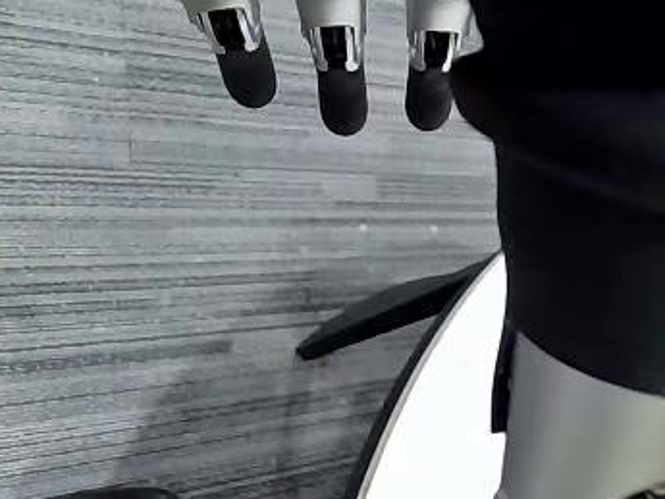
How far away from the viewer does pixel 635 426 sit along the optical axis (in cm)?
6.4

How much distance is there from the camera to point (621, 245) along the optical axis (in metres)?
0.057

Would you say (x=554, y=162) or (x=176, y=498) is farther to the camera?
(x=176, y=498)

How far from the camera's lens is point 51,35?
665 mm

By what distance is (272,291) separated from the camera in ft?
2.210

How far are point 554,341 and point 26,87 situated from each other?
2.258 ft

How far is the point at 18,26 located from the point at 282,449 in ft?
1.673

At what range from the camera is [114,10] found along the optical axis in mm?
688

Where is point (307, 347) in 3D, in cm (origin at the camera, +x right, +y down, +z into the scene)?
(-2.3, 10.6, 66.5)

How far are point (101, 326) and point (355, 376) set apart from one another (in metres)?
0.259

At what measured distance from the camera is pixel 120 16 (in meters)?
0.688

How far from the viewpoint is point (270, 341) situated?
663 mm

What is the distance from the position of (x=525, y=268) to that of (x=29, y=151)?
65.7 centimetres

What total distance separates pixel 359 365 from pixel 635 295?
636 mm

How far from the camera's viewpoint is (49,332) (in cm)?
61.8

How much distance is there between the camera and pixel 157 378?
24.83 inches

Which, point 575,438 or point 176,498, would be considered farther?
point 176,498

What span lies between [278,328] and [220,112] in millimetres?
253

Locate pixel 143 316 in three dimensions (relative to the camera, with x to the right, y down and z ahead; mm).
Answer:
(-180, 65, 638)

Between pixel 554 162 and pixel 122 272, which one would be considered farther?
pixel 122 272

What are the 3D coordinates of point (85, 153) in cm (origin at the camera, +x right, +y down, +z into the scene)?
(-24.3, -10.0, 65.3)
